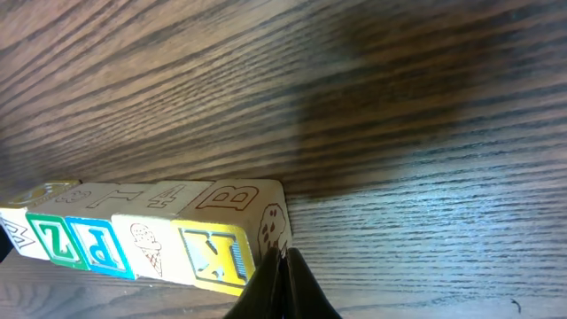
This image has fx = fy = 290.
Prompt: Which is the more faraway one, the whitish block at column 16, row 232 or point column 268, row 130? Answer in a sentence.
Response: It would be the whitish block at column 16, row 232.

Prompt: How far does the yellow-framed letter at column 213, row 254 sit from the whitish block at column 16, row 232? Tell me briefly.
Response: 12 centimeters or so.

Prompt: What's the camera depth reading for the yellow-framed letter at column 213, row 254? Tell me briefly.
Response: 9 centimeters or so.

